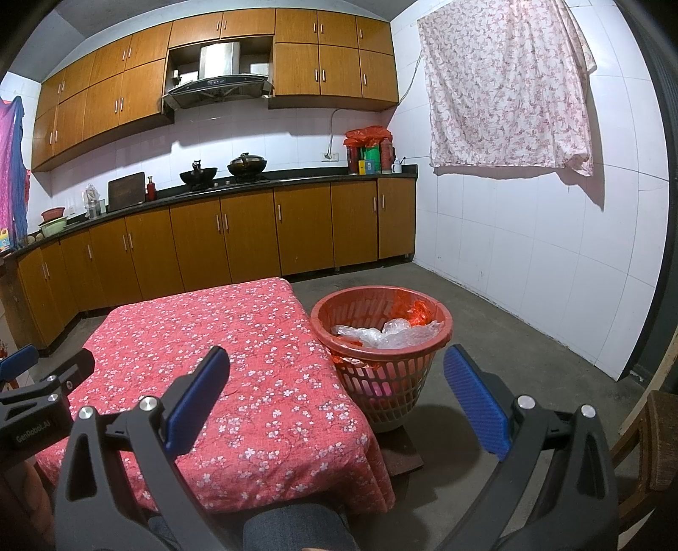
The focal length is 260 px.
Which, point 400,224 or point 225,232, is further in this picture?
point 400,224

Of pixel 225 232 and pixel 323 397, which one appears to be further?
pixel 225 232

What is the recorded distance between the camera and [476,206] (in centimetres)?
143.6

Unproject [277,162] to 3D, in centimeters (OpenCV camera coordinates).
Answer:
(-52.8, -102.0, 212.0)

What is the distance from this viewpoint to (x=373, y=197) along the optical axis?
193.5 cm

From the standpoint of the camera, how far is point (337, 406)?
0.293 m

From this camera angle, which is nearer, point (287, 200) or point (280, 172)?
point (287, 200)

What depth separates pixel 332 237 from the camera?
193.9cm

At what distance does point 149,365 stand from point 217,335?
0.150 metres

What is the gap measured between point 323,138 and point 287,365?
2297 millimetres

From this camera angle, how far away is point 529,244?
111.3 cm

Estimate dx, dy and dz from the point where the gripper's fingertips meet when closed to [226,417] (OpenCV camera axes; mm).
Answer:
(-139, 139, 141)

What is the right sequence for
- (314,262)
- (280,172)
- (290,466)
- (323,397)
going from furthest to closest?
(280,172), (314,262), (323,397), (290,466)

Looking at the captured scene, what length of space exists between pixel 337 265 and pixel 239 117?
1.584 m

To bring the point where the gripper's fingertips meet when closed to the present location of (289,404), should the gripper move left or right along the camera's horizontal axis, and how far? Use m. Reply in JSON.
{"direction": "left", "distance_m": 0.061}

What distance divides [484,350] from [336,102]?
219.7 centimetres

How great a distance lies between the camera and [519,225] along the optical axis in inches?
45.56

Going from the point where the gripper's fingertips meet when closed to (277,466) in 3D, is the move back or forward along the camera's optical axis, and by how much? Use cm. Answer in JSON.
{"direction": "forward", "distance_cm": 8.5}

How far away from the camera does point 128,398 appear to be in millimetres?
268

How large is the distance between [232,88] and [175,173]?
2.888 feet

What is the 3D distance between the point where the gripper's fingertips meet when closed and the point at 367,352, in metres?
0.275

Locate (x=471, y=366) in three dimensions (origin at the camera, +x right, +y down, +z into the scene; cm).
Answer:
(5.5, 3.7, 9.3)

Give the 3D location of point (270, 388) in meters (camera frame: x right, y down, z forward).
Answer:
(-0.090, 0.151, 0.323)

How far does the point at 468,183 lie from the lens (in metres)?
1.463

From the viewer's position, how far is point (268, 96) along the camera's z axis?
5.840 ft

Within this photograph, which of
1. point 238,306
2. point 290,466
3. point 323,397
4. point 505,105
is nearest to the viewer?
point 290,466

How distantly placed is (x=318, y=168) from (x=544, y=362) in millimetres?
2265
